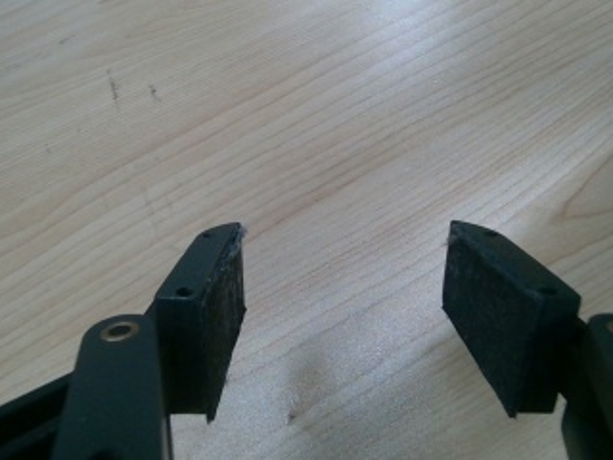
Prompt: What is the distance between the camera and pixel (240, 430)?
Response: 13.4 cm or so.

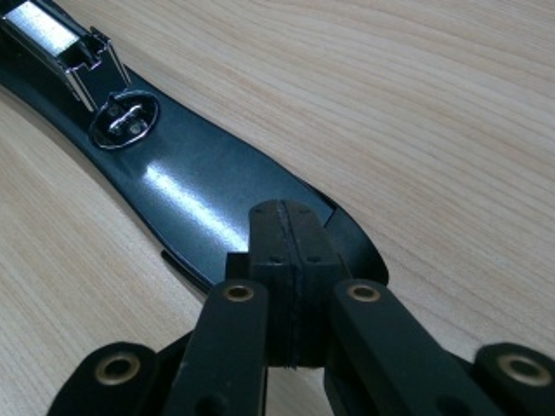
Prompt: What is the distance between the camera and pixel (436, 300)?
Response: 12.2 cm or so.

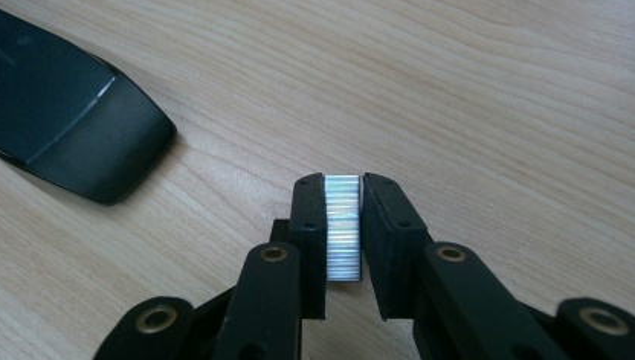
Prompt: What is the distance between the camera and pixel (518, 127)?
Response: 13.4 cm or so.

